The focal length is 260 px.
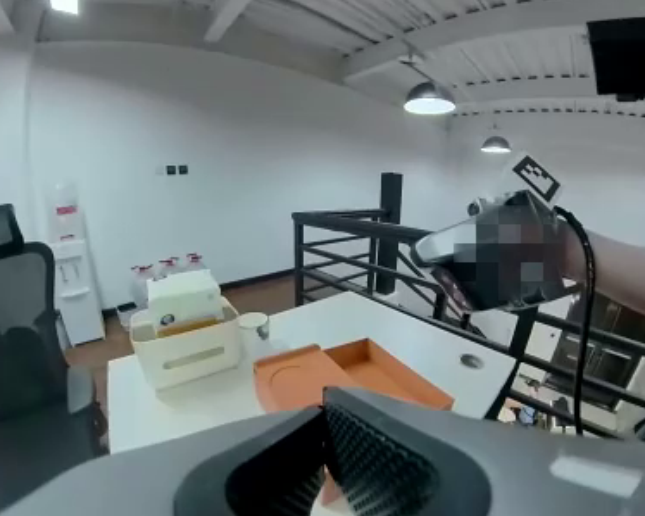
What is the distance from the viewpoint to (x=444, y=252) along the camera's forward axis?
229 mm

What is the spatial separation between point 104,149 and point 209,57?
1.410 metres

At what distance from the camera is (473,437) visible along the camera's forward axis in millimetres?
61

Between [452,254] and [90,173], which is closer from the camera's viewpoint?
[452,254]

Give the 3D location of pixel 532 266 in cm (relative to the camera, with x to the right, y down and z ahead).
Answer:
(19.4, 0.7, 20.5)

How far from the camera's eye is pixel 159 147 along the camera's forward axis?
215.6 cm

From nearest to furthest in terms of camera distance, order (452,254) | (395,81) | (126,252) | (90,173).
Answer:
(452,254) < (90,173) < (126,252) < (395,81)

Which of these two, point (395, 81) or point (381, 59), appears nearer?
point (381, 59)

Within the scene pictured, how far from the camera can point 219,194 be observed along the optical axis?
2.635m

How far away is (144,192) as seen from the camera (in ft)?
7.070

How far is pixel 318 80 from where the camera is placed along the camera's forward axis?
9.972 ft

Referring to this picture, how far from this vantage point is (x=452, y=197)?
4.742m

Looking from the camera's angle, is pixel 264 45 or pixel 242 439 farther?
pixel 264 45

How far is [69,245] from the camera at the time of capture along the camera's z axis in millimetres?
1564

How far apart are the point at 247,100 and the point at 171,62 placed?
0.890m

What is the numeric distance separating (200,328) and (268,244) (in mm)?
2695

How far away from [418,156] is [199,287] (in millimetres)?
4955

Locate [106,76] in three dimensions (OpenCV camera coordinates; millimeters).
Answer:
(-1940, -1678, 1661)

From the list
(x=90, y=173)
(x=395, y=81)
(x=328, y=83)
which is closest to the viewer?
(x=90, y=173)

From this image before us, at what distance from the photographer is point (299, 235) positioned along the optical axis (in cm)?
180.4

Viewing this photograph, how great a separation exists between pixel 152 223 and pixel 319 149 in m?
2.193

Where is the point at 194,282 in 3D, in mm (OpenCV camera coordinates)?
(-253, 47, 477)

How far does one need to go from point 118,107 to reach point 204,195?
120.7 cm
